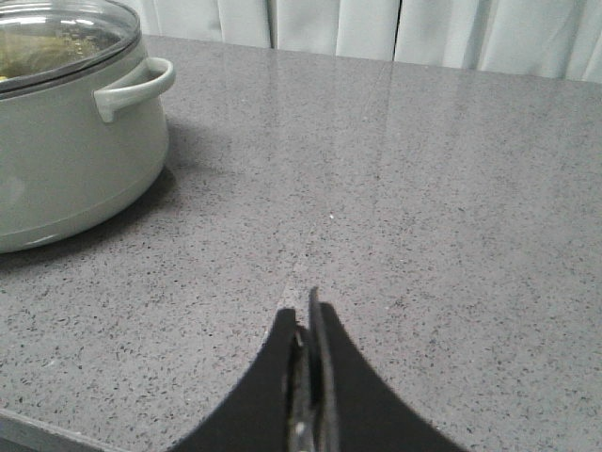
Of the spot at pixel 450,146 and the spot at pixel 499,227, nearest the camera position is the spot at pixel 499,227.
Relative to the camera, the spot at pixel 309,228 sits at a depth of 40.0 centimetres.
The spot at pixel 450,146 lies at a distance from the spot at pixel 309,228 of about 21.3 centimetres.
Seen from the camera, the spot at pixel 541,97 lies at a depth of 61.7 centimetres.
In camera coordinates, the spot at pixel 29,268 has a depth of 36.0 centimetres.
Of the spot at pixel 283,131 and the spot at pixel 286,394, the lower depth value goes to the spot at pixel 286,394.
